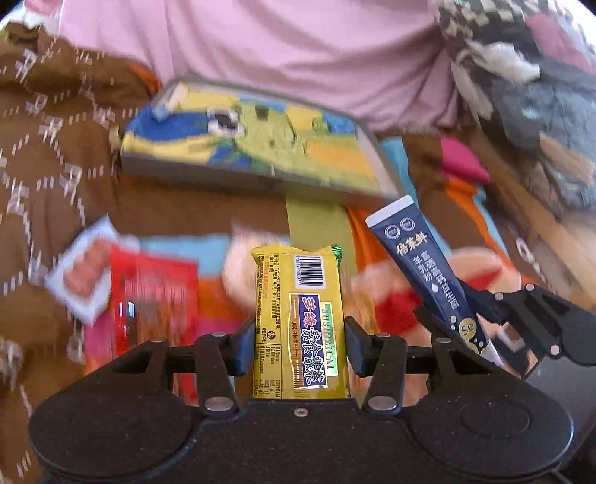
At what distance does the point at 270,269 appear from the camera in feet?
0.515

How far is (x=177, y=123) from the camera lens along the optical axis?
335mm

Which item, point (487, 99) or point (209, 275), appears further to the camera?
point (487, 99)

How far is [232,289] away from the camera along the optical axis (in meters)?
0.221

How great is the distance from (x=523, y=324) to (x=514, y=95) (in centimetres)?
41.0

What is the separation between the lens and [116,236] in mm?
223

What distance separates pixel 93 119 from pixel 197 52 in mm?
234

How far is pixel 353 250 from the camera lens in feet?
1.028

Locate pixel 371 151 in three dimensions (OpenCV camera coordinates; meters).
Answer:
(0.118, -0.175, 0.432)

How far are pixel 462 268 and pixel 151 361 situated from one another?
0.345m

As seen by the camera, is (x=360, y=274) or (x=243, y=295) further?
(x=360, y=274)

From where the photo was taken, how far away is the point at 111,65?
0.796 ft

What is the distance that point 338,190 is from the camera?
0.305 m

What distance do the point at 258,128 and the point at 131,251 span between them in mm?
279

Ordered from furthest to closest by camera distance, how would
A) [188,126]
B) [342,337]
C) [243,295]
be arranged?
[188,126] → [243,295] → [342,337]

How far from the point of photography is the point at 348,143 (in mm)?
451

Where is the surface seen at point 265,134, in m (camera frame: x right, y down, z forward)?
(-0.052, -0.180, 0.384)

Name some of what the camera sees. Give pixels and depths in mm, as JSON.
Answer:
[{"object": "shallow box", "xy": [253, 149], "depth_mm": 351}, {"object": "navy sachet", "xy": [428, 276], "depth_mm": 190}, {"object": "yellow snack bar", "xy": [300, 320], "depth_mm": 142}, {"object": "red packet", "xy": [157, 294], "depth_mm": 202}]
